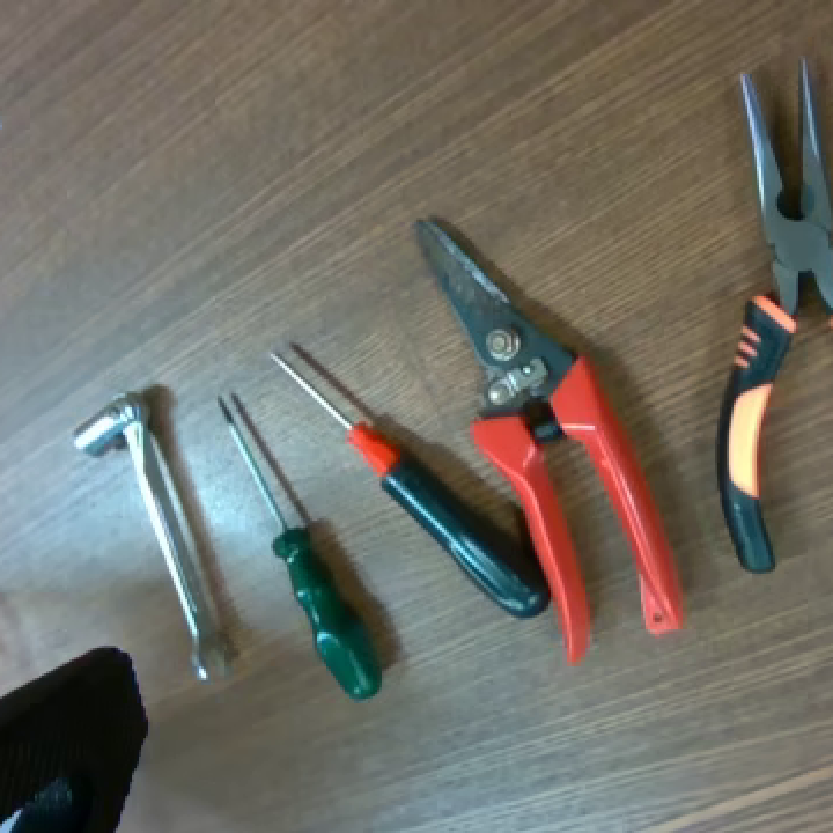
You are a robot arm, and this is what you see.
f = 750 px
- the green screwdriver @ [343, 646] sideways correction: 6.4 cm to the left
- sideways alignment to the pliers @ [544, 403]: 1.3 cm to the right
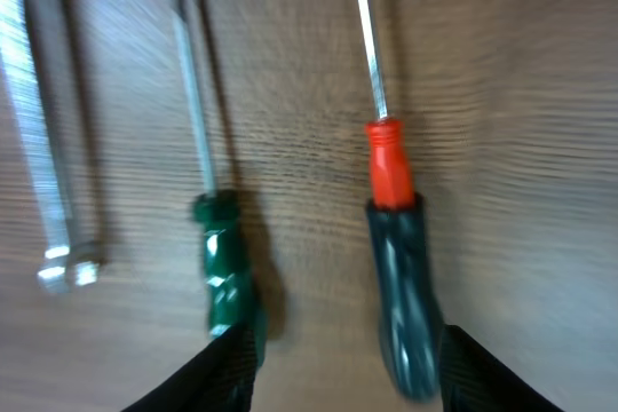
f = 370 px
- the green-handled screwdriver @ [237, 308] sideways correction: 3.8 cm to the left
- sideways alignment to the L-wrench @ [69, 269]: 11.0 cm to the left
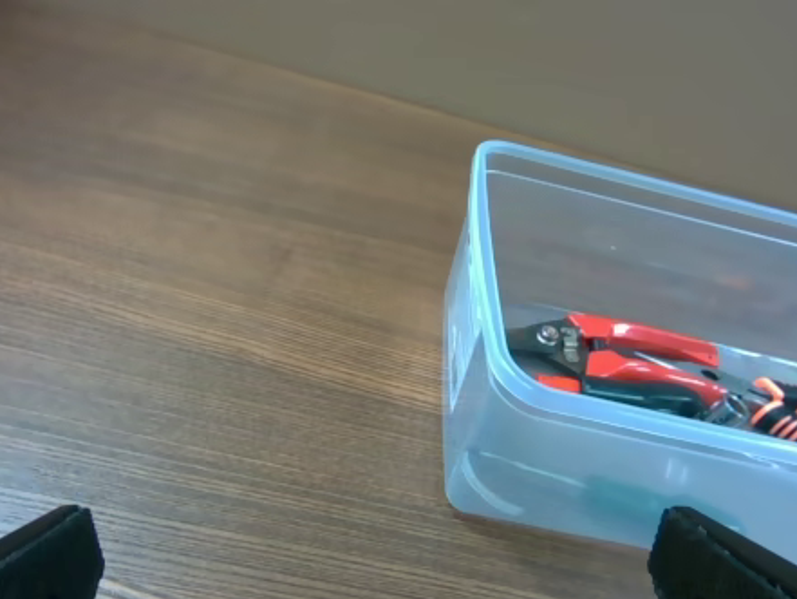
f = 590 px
- the container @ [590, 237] sideways correction: 12.6 cm to the right
